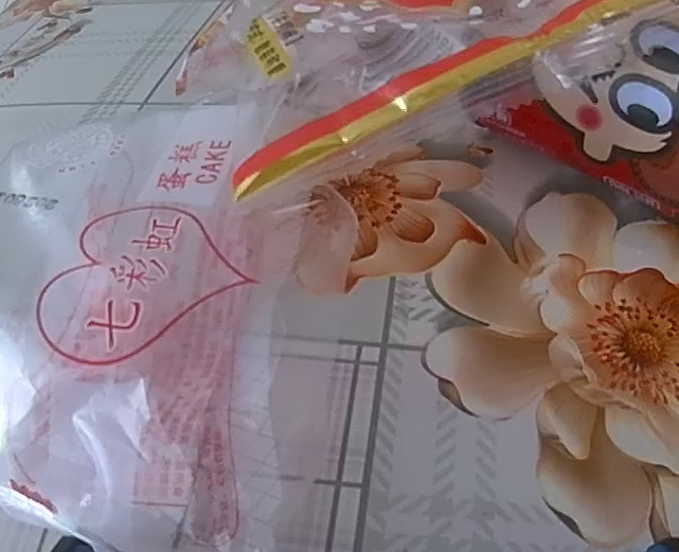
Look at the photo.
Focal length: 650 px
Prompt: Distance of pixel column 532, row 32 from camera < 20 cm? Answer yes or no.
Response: Yes.

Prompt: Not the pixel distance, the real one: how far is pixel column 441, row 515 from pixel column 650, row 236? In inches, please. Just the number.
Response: 4.0

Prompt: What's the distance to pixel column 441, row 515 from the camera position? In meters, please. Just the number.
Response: 0.114

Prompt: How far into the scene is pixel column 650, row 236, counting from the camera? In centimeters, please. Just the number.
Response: 16.6

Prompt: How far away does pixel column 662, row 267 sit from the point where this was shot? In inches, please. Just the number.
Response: 6.2

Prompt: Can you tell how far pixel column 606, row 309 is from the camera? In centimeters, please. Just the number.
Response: 14.7

